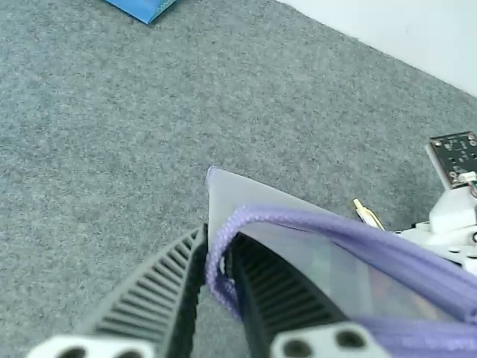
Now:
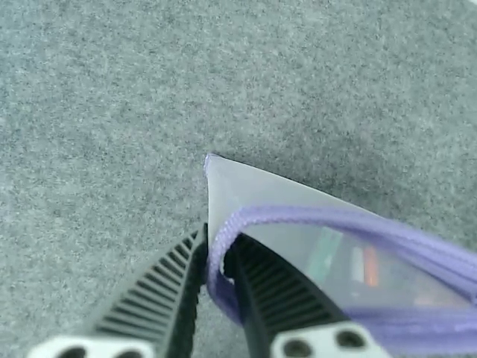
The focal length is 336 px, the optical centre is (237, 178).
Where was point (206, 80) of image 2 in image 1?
[216, 118]
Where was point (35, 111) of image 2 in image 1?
[72, 135]
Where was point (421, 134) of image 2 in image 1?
[400, 165]
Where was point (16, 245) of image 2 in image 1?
[39, 247]
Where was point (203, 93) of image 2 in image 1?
[214, 127]
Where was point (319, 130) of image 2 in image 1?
[313, 159]
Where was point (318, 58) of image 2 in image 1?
[307, 105]
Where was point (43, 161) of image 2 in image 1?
[74, 175]
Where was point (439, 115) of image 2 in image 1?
[412, 150]
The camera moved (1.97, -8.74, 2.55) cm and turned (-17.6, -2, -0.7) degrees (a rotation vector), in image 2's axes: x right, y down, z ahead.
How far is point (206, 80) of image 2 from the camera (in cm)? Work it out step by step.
Same point in image 1: (216, 118)
Lens distortion: small
With the camera's turn undone = (216, 118) rotated by (17.6, 2, 0.7) degrees = (228, 1)
Disparity in y = 1 − 80 = -79 px
Pixels from centre = 1 − 178 = -177 px
Depth = (focal length × move down − pixels from centre × move ahead) / disparity = (336 × (-8.74) − (-177) × 2.55) / (-79) = (-2936.64 − (-451.35)) / (-79) = -2485.29 / (-79) = 31.5 cm
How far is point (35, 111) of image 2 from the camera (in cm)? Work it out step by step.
Same point in image 1: (72, 135)
Lens distortion: small
With the camera's turn undone = (72, 135) rotated by (17.6, 2, 0.7) degrees = (73, 22)
Disparity in y = 22 − 111 = -89 px
Pixels from centre = 22 − 178 = -156 px
Depth = (focal length × move down − pixels from centre × move ahead) / disparity = (336 × (-8.74) − (-156) × 2.55) / (-89) = (-2936.64 − (-397.8)) / (-89) = -2538.84 / (-89) = 28.5 cm
